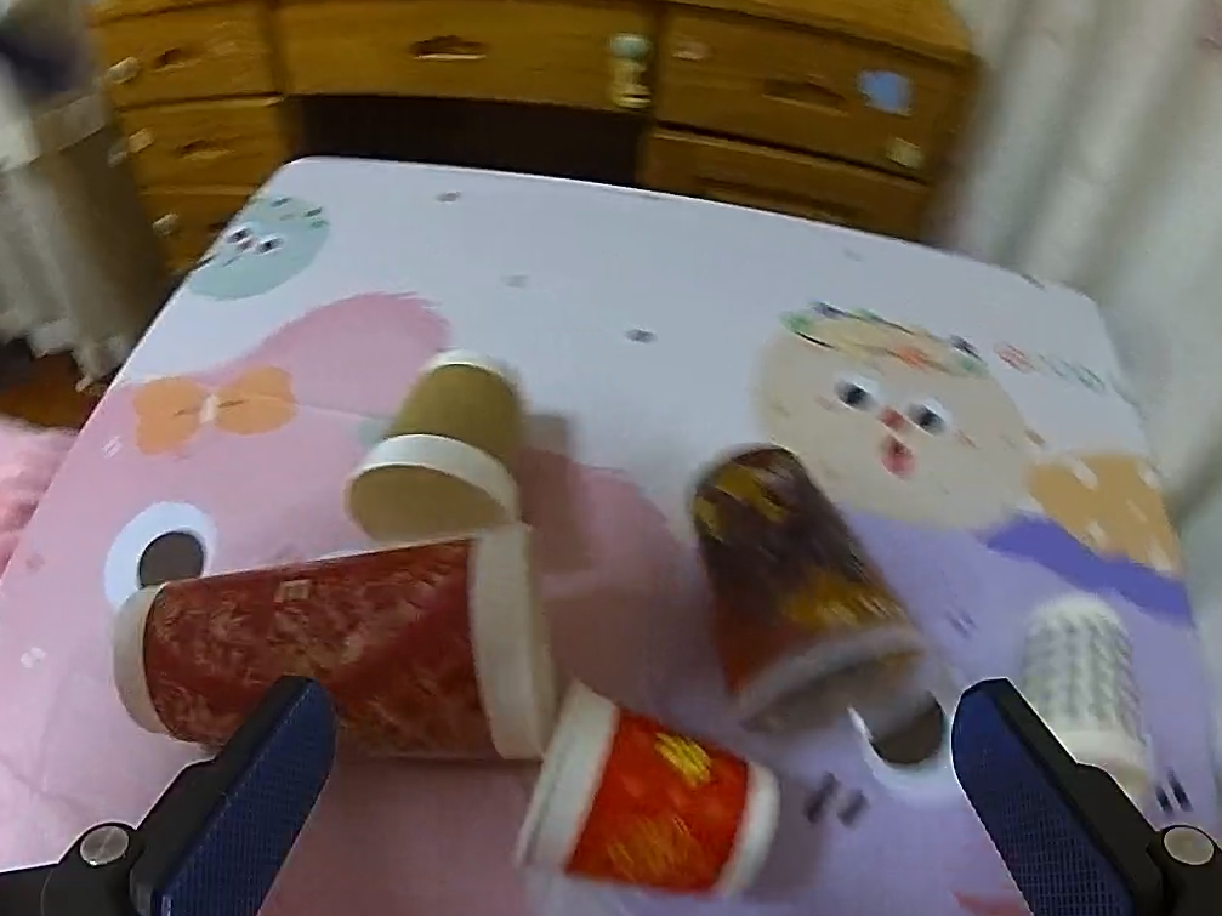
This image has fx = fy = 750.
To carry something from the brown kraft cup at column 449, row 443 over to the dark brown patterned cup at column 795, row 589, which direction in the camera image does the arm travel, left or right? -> right
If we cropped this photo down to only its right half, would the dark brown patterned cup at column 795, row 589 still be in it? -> yes
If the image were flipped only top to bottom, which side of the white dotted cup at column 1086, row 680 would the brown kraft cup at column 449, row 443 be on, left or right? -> left
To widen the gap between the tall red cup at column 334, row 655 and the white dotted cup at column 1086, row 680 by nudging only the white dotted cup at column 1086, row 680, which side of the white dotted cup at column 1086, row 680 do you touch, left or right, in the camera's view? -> left
